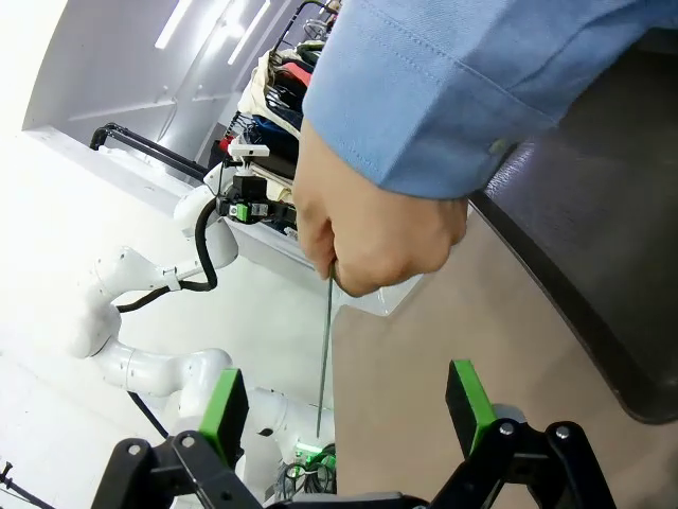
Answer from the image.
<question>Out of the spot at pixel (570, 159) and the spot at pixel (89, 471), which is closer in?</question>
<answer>spot at pixel (570, 159)</answer>
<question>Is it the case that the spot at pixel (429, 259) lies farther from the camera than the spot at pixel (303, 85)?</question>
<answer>no</answer>
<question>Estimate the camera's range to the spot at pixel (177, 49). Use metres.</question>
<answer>2.9</answer>
